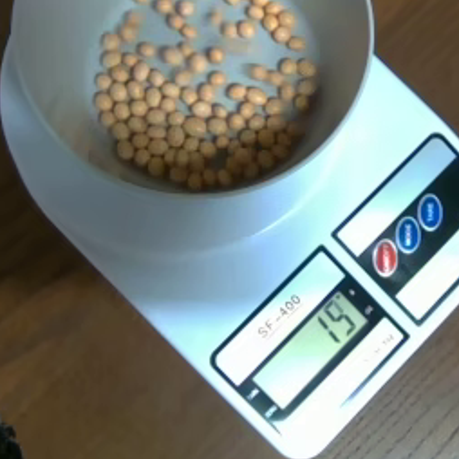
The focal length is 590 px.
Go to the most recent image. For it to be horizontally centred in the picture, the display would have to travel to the left.
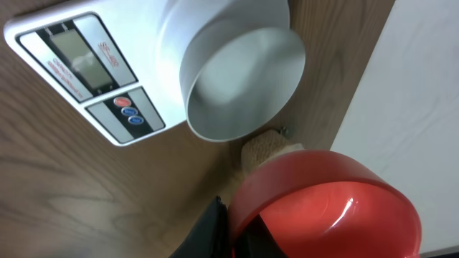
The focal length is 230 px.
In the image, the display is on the left.
